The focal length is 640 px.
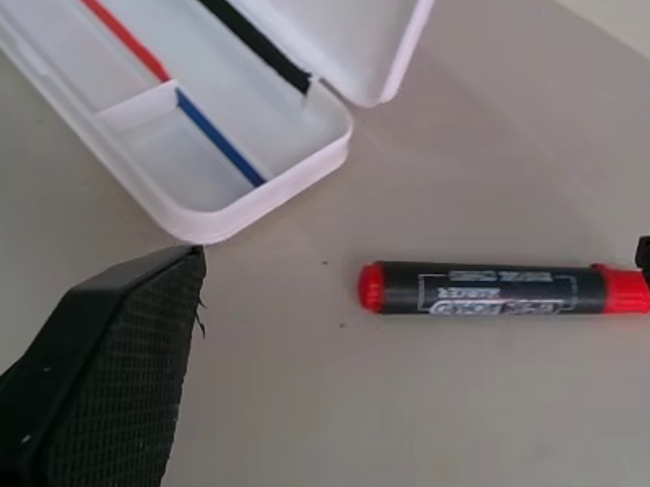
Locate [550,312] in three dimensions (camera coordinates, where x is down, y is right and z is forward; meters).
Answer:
(0.027, 0.089, 0.249)

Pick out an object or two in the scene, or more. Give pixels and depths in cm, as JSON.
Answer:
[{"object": "red marker", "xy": [504, 289], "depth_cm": 24.2}]

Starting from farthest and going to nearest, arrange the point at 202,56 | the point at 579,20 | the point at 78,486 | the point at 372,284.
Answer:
the point at 579,20 > the point at 202,56 > the point at 372,284 > the point at 78,486

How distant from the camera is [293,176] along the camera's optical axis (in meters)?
0.247

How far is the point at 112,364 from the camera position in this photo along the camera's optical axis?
7.1cm

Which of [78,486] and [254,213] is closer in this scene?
[78,486]

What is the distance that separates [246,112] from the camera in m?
0.272

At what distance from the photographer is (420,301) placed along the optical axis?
0.236m

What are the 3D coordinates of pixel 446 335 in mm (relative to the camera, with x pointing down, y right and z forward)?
(34, 46, 240)

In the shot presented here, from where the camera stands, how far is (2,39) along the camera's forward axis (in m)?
0.268

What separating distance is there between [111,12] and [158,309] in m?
0.236

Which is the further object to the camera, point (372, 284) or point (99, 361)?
point (372, 284)

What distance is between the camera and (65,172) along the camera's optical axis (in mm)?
244

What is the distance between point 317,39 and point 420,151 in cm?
6.6

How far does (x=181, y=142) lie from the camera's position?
0.258m

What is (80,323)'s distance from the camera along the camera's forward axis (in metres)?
0.071

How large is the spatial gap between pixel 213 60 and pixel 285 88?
0.034 meters

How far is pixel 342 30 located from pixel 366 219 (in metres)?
0.079
